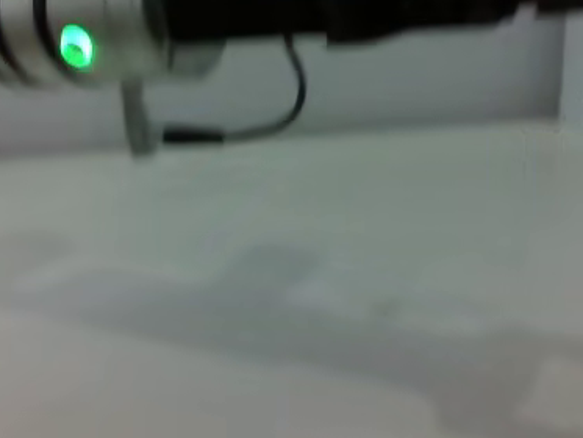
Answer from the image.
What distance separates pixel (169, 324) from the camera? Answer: 47.6 cm
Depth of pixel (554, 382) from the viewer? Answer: 40.9 cm
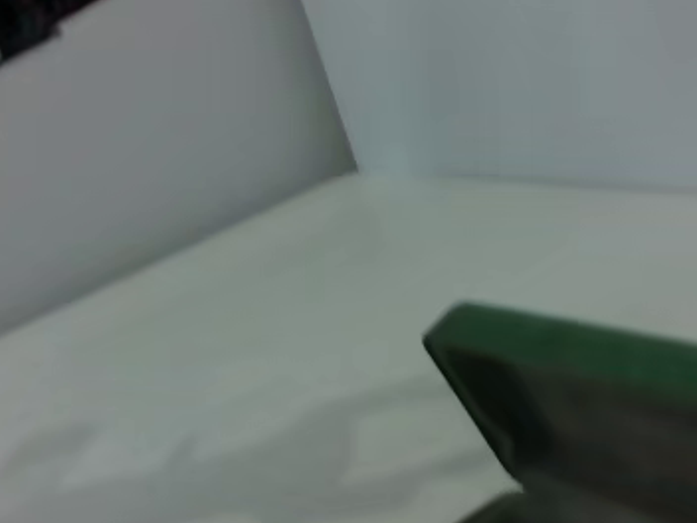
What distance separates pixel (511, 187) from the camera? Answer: 70.5 cm
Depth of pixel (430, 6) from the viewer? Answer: 74.5 cm
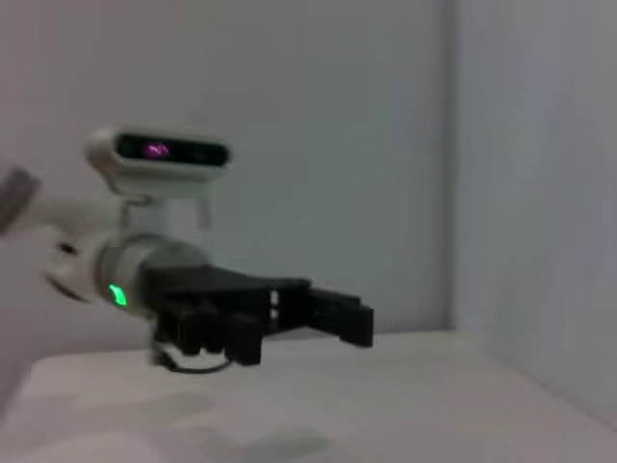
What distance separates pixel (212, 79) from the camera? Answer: 77.1 cm
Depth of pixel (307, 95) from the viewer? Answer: 81.0 cm
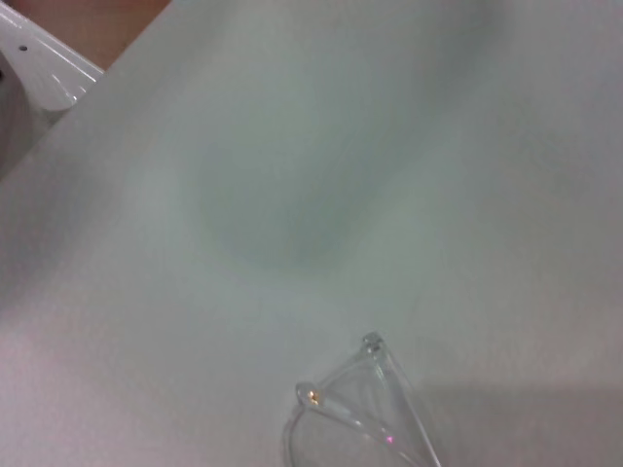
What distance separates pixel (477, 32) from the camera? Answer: 26.8 cm
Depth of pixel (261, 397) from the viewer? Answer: 22.0 cm
